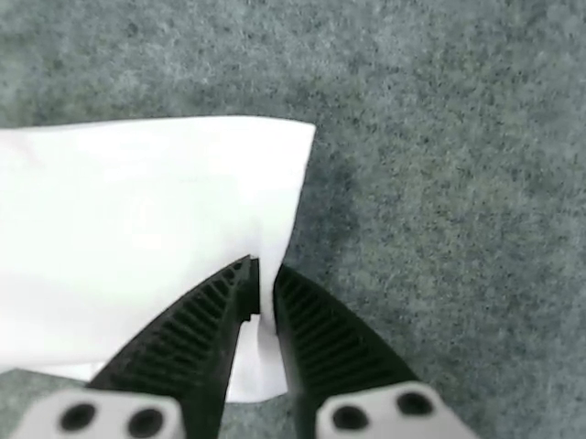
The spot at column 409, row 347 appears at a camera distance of 0.15 m.
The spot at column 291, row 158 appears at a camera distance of 0.13 m.
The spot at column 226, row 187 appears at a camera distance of 0.13 m.
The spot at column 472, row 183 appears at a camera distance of 0.15 m.
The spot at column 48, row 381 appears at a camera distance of 0.14 m.
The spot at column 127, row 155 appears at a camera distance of 0.13 m.
